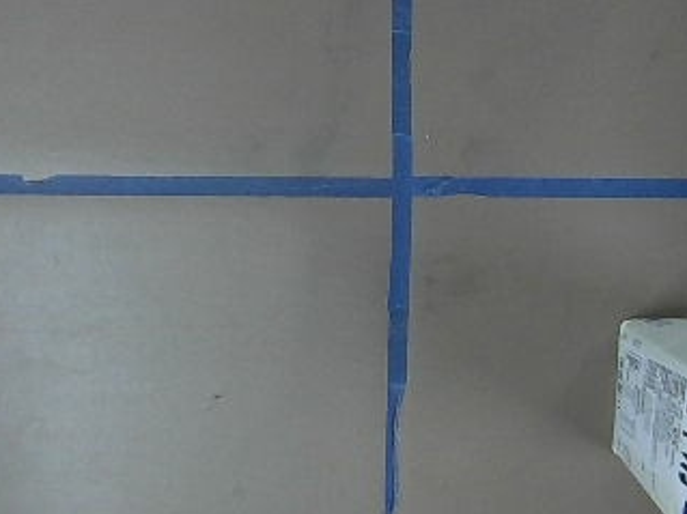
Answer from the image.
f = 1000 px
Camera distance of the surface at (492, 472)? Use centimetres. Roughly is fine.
52 cm
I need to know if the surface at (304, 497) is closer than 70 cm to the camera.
yep
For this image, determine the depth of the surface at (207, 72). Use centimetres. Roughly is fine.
49 cm
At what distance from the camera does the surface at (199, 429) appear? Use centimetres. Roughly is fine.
52 cm
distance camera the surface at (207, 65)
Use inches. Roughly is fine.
19 in
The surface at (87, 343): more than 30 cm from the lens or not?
yep
